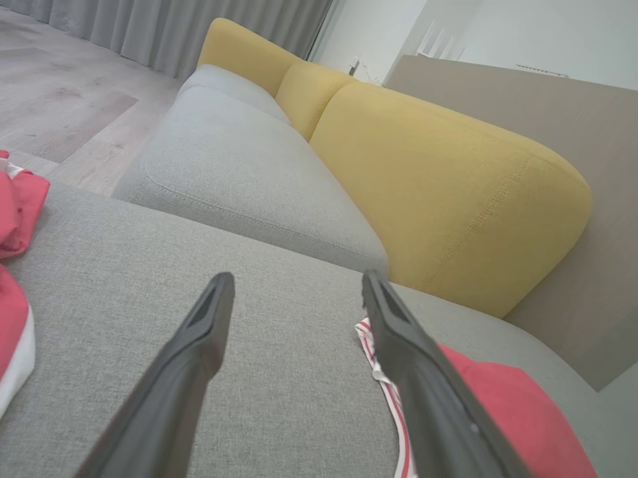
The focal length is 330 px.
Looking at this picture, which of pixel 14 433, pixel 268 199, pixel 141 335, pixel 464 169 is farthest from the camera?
pixel 464 169

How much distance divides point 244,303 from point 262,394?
0.09 metres

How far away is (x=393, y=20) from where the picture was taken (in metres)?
1.90

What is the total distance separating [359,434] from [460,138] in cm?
71.0

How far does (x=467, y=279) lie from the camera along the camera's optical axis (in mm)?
705

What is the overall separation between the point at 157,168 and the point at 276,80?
7.550ft

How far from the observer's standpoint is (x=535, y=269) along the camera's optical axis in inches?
28.78

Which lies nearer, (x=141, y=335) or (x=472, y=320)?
(x=141, y=335)

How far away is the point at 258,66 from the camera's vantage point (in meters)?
2.50

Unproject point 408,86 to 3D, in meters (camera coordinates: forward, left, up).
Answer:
(1.598, -0.422, 0.724)

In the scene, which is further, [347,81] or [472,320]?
[347,81]

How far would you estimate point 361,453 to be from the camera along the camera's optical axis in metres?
0.21

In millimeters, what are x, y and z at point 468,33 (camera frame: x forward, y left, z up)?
(1726, -761, 1053)

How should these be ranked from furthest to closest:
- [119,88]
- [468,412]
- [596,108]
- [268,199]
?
1. [119,88]
2. [596,108]
3. [268,199]
4. [468,412]

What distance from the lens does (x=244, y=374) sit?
0.22 metres

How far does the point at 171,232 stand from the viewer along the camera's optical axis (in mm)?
342

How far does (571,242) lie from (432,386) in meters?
0.83

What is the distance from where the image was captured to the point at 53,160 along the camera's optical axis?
99.5 centimetres

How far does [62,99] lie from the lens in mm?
1436

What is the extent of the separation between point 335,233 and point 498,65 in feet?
4.43

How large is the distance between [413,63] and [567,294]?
131.4cm

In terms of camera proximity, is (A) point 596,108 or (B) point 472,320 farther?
(A) point 596,108

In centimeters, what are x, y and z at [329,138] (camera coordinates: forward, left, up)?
(138.1, -4.4, 41.9)
